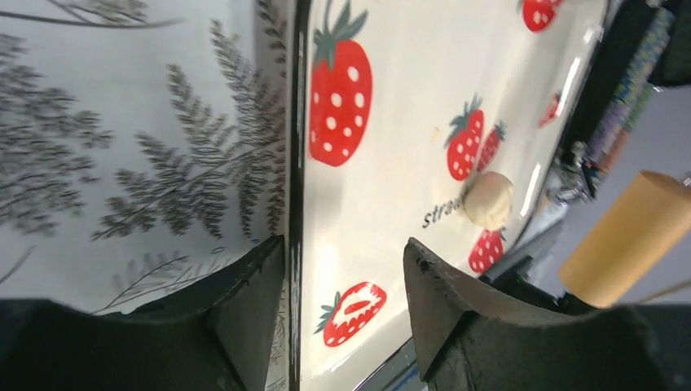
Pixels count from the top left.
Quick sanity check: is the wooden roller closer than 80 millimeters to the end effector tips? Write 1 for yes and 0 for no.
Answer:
0
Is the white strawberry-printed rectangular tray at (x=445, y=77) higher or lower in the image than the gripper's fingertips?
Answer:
higher
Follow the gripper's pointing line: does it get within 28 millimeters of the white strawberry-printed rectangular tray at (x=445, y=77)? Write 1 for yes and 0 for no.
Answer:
0
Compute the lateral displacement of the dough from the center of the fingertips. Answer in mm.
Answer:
114 to the right
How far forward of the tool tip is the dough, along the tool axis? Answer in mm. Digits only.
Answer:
96
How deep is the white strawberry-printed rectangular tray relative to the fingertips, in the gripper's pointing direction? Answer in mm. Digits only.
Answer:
95
